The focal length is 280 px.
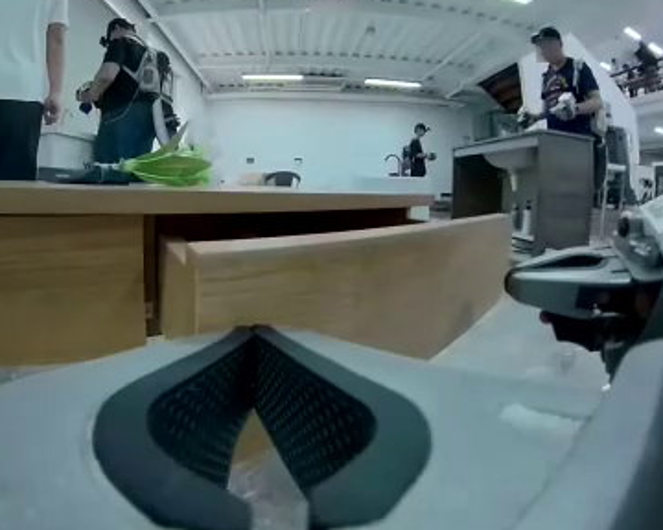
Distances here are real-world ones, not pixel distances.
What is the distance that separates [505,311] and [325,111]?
495.8cm

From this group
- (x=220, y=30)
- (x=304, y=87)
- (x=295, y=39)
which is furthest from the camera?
(x=304, y=87)

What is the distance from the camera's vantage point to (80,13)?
1.173 m

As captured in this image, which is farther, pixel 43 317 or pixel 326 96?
pixel 326 96

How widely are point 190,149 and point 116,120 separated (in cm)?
174.3

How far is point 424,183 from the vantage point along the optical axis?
2.644 metres

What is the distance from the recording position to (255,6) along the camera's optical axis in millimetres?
2369

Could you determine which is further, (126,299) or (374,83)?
(374,83)

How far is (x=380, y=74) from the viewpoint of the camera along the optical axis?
4.515 metres

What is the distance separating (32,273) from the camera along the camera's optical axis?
0.387 ft

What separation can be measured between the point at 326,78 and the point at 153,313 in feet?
18.484

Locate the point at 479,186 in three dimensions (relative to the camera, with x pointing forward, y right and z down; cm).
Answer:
(192.8, 108.1, -50.5)

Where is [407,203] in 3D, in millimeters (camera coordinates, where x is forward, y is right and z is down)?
(342, 95, -72)

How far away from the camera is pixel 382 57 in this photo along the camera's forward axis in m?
4.373

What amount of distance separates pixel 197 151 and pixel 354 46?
5.136 meters

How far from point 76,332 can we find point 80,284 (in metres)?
0.042

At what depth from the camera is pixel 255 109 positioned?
4.646 metres

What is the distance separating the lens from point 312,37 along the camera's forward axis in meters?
3.538

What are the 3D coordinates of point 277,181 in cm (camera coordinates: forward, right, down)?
(403.7, -80.0, -126.0)

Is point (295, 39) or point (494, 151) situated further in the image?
point (295, 39)

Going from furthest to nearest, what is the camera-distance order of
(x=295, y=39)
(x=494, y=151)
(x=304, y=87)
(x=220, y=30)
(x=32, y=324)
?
(x=304, y=87) → (x=295, y=39) → (x=220, y=30) → (x=494, y=151) → (x=32, y=324)

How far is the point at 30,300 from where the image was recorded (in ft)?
0.403

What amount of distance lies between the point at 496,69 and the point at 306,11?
357.0cm
